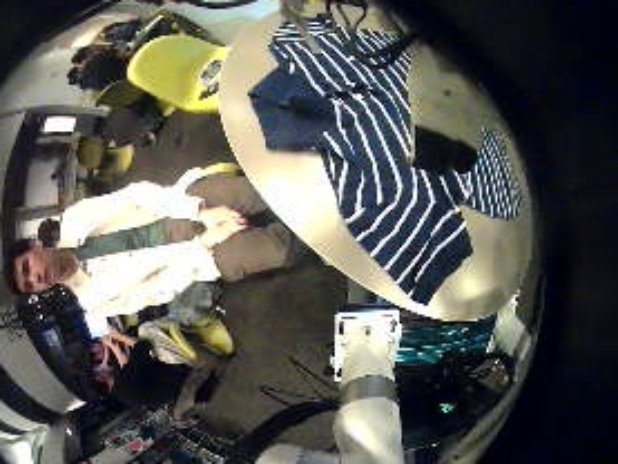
> Where in the image can you see a round table?
(293, 161)
> What's the depth to point (297, 204) in centimetres? Reply in plain English.
It's about 26.7cm away.
